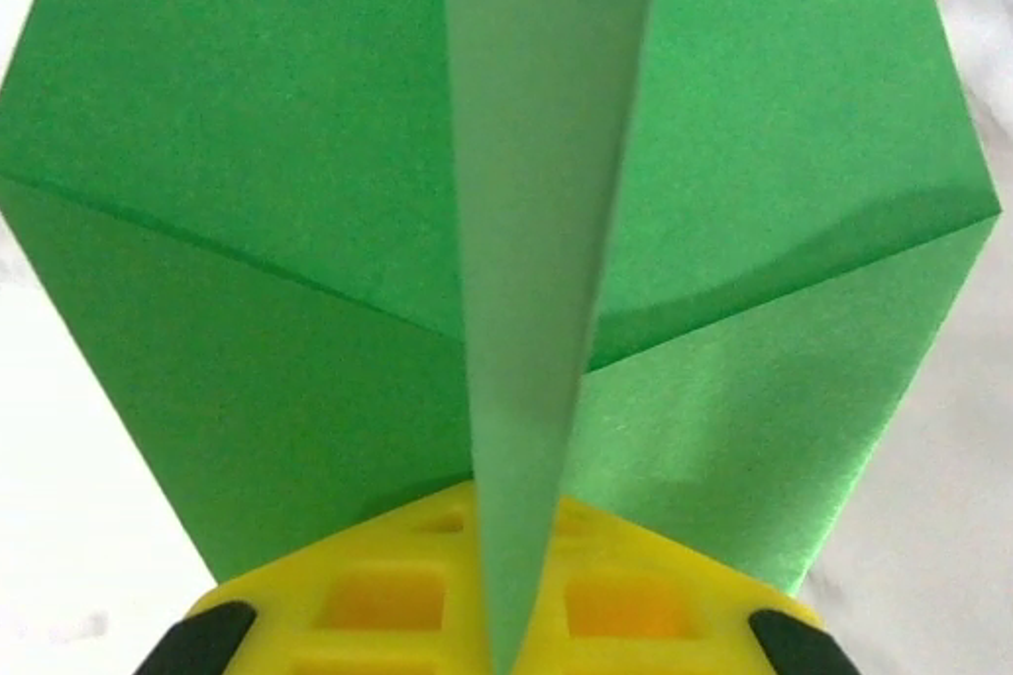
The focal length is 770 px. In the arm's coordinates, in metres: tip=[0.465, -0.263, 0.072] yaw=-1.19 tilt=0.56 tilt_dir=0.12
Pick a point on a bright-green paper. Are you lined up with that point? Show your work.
Bright-green paper: at (674, 167)
Where the gripper would land: (456, 444)
Error right in the image ≈ 0.017 m
Error up in the image ≈ 0.043 m
Image right, in the arm's axes = (cos(yaw), sin(yaw)) = (cos(-1.19), sin(-1.19)) = (0.372, -0.928)
Image up, in the arm's axes = (-sin(yaw), cos(yaw)) = (0.928, 0.372)
Move = error right × image right + error up × image up = 0.017 × (0.372, -0.928) + 0.043 × (0.928, 0.372) = (0.046, 0.000) m
New position = tip + move = (0.465, -0.263) + (0.046, 0.000) = (0.511, -0.263) m
Length of the move = √(0.046² + 0.000²) = 0.046 m
Lined up (within 0.02 m)? 0.046 ≥ 0.02, so no
